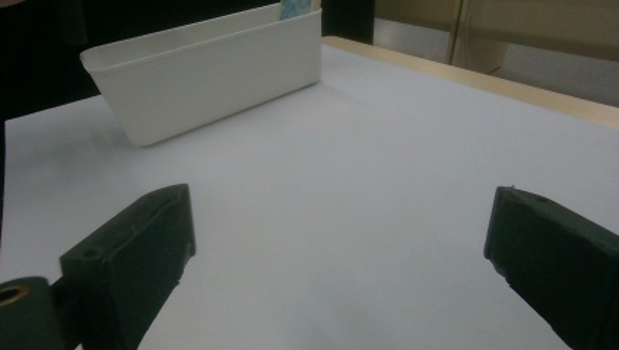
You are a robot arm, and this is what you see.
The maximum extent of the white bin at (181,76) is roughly 25.5 cm.
